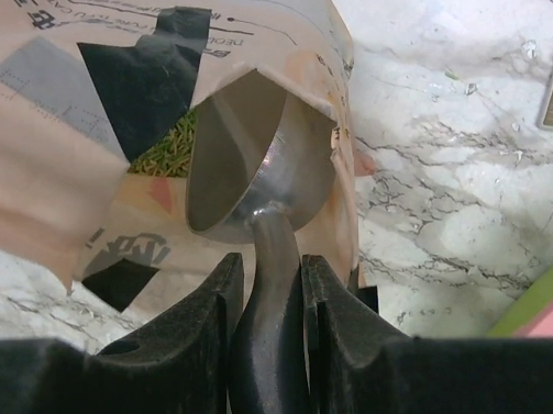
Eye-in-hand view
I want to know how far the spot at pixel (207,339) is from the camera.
0.080 metres.
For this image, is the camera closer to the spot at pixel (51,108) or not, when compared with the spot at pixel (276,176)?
Yep.
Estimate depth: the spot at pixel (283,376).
0.096 metres.
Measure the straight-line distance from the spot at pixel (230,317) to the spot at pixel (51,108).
0.068 metres.
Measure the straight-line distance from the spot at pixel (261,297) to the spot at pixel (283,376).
0.026 metres.
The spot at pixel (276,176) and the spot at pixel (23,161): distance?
0.072 metres.
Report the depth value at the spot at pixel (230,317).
0.106 metres.
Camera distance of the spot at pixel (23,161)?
0.107 metres.
